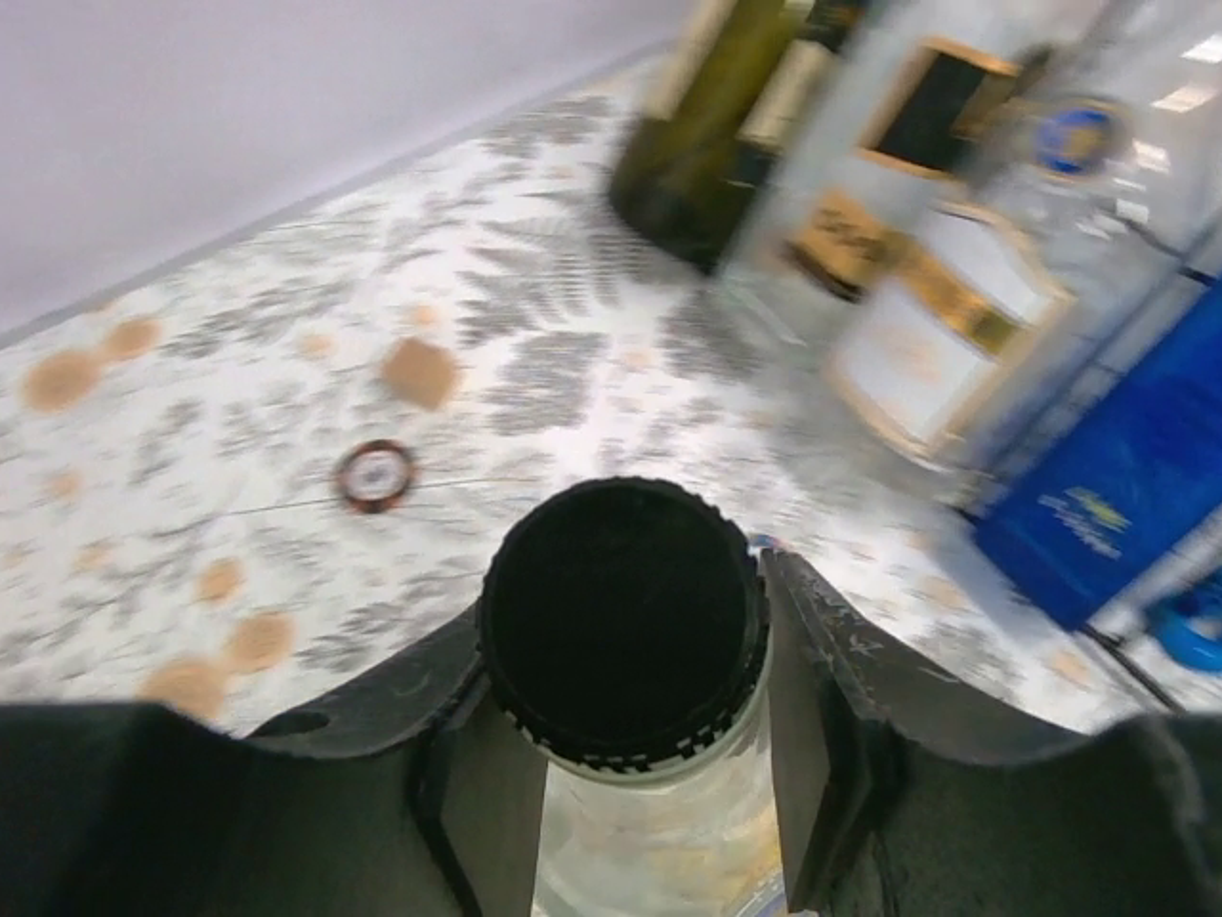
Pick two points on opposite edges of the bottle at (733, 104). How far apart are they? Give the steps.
Real size ~ 6.7 cm
Edge pixels: (664, 63), (786, 136)
Size in the image = sqrt((786 - 664)**2 + (136 - 63)**2) = 142 px
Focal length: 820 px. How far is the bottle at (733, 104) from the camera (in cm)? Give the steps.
Depth = focal length * real size / size in the image = 820 * 6.7 / 142 = 38.7 cm
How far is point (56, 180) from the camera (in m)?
0.416
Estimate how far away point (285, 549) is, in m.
0.387
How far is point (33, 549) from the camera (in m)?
0.393
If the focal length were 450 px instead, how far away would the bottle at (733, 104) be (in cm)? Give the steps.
Depth = focal length * real size / size in the image = 450 * 6.7 / 142 = 21.2 cm
